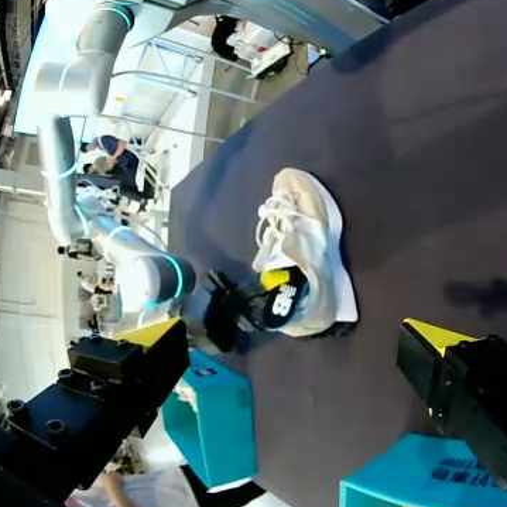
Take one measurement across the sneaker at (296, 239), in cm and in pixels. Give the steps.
Actual size ≈ 26.3 cm
Edge pixels: (285, 170), (313, 334)
Apparent size = √((313 - 285)² + (334 - 170)²) = 166 px
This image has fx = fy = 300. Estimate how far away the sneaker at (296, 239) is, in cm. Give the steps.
Depth = focal length · actual size / apparent size = 300 · 26.3 / 166 = 47.5 cm
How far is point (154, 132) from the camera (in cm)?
429.7
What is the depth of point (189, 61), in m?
3.189
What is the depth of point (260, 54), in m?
2.305
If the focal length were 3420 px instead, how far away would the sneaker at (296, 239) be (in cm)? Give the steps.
Depth = focal length · actual size / apparent size = 3420 · 26.3 / 166 = 541.8 cm
